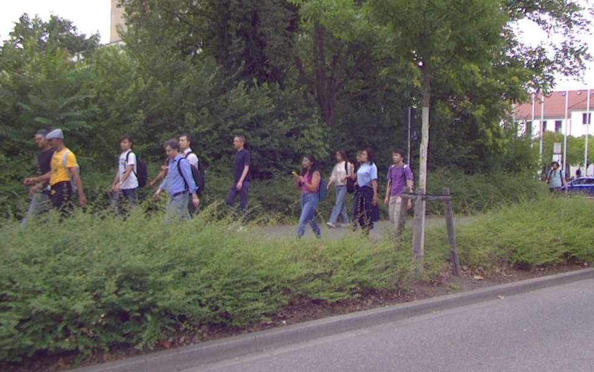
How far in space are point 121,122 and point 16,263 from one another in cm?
968

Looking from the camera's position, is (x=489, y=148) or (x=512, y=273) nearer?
(x=512, y=273)

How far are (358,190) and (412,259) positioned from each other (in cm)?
456

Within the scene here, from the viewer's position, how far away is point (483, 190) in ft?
62.5

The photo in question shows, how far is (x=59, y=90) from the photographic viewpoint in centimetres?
1073

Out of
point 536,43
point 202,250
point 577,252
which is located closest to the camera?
point 202,250

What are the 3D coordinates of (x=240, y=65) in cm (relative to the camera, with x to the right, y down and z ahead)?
(-151, -309, 1589)

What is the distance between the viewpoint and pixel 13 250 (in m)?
4.41

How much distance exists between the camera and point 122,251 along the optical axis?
4.75 metres

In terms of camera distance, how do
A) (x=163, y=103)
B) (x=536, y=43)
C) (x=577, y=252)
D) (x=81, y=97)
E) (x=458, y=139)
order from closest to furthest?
(x=577, y=252)
(x=81, y=97)
(x=163, y=103)
(x=458, y=139)
(x=536, y=43)

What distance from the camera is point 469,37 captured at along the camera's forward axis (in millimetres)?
7048

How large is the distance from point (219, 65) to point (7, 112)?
506cm

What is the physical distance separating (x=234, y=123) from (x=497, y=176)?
11.2 m

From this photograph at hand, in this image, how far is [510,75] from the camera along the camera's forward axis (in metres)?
20.4

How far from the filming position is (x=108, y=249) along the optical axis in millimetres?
4540

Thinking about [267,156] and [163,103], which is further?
[267,156]

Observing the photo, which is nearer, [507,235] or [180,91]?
[507,235]

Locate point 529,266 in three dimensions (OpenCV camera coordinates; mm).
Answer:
(3409, 1133, 8929)

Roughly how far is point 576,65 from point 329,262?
30224 millimetres

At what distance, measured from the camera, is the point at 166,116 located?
1279cm

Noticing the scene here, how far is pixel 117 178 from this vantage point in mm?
10495

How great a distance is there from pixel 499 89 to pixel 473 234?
12.3 m

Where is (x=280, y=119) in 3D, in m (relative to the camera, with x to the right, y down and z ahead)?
(-0.42, -1.62, 15.22)
